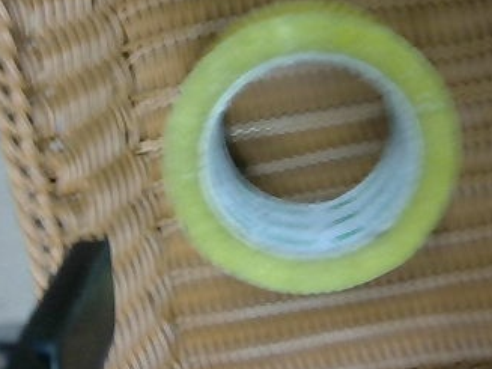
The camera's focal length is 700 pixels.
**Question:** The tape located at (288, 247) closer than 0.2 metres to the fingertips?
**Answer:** yes

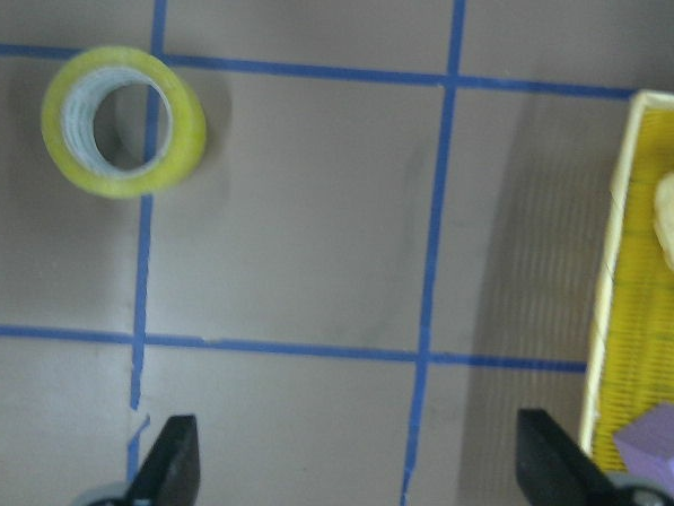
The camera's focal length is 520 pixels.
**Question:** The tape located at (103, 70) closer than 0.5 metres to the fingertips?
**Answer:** yes

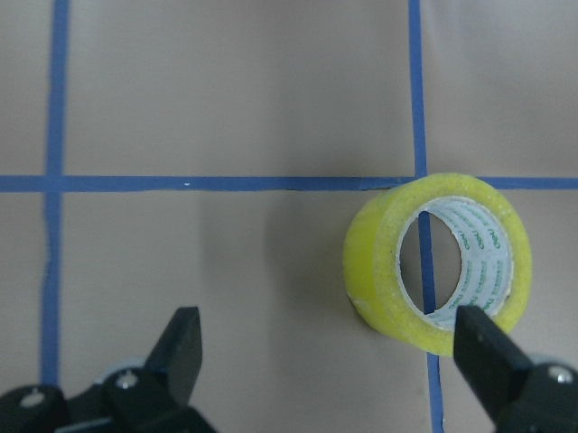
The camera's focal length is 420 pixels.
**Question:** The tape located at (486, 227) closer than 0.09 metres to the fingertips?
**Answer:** no

